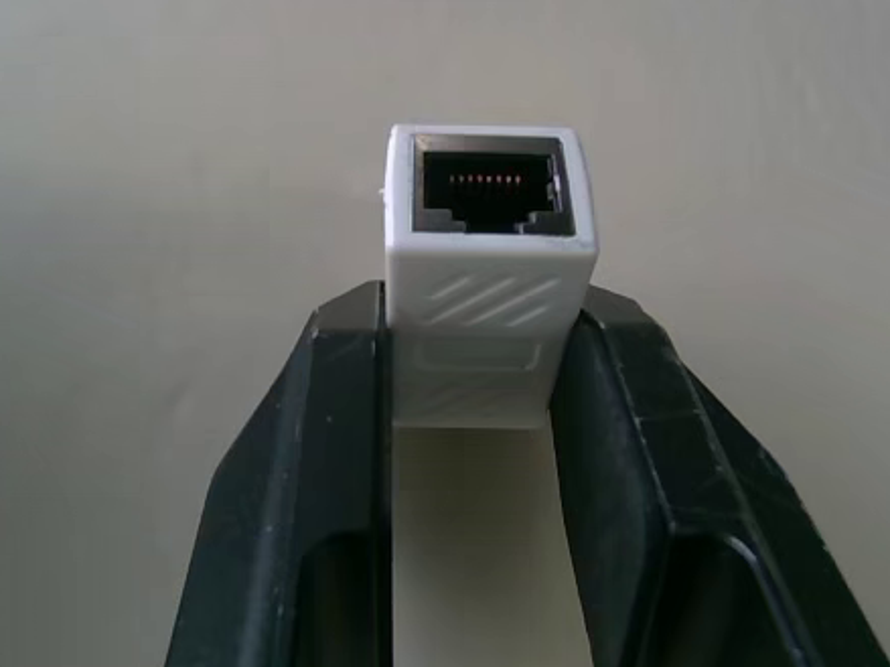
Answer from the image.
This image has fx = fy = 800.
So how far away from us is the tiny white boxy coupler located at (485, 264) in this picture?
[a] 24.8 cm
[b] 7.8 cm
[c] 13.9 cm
b
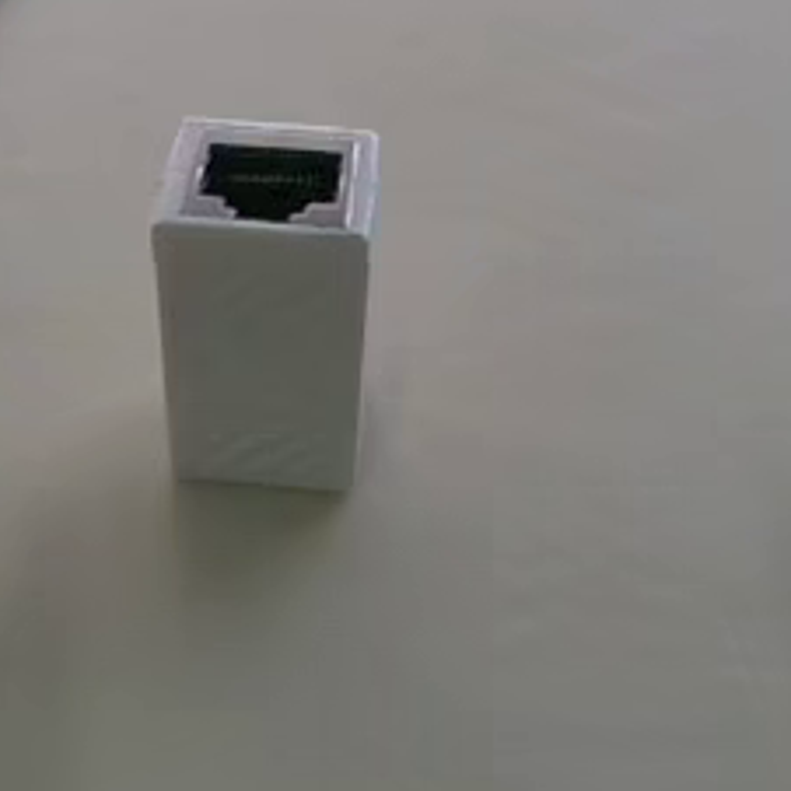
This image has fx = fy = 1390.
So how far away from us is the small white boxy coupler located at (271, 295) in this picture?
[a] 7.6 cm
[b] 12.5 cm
b
